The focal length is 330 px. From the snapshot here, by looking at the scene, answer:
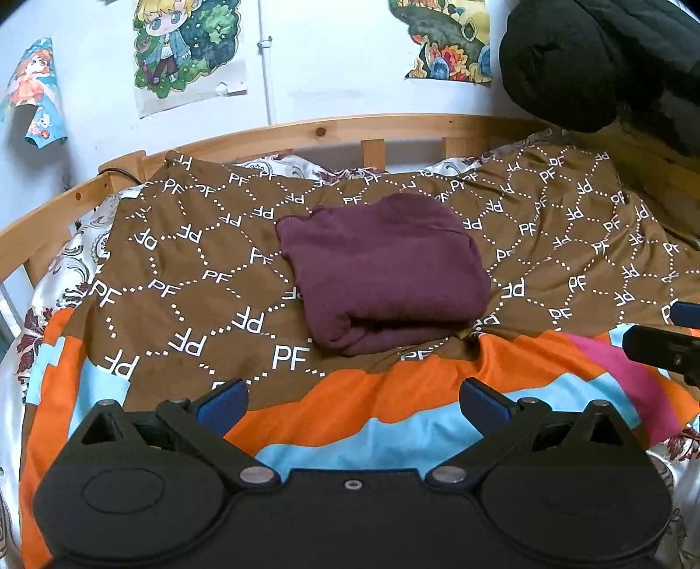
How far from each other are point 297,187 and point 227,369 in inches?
14.60

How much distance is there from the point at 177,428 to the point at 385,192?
1.732ft

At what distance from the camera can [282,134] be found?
0.58 m

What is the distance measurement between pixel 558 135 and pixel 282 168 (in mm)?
597

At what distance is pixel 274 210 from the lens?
479mm

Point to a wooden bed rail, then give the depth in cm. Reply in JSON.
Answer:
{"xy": [306, 131], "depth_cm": 58.6}

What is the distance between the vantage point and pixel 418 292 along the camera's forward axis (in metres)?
0.29

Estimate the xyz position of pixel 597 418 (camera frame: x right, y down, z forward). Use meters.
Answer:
(0.072, 0.035, 0.072)

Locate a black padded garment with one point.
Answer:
(590,61)

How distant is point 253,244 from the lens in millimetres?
416

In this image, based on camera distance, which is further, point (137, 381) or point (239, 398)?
point (137, 381)

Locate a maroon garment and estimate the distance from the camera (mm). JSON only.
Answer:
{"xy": [384, 272], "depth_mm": 315}

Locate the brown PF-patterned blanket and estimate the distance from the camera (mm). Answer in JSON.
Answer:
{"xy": [197, 245], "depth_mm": 365}

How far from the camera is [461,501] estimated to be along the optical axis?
5.0cm

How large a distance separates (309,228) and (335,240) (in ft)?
0.14

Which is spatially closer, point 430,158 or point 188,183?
point 188,183

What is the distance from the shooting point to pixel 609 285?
0.33 m

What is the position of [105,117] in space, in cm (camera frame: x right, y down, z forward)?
(-57.7, -42.2, 49.7)

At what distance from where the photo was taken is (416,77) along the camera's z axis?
0.61 metres

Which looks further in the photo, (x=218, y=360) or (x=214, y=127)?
(x=214, y=127)

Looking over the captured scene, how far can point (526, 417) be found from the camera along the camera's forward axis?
0.08m
